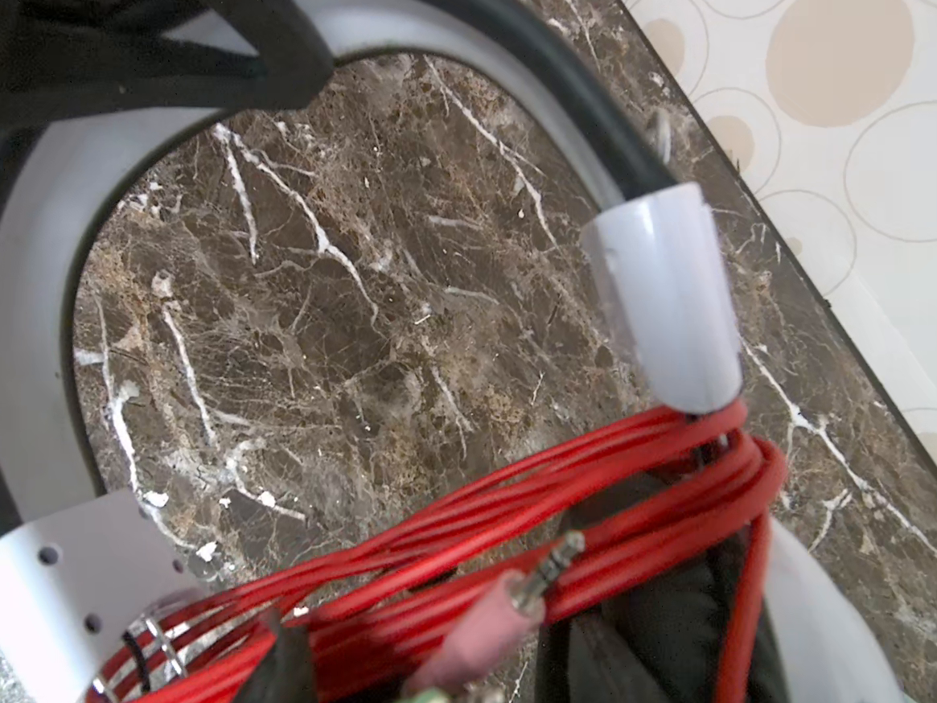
- Report fingertip-to-pink plug range. Report lengths in centimetres.
- 1.7 cm
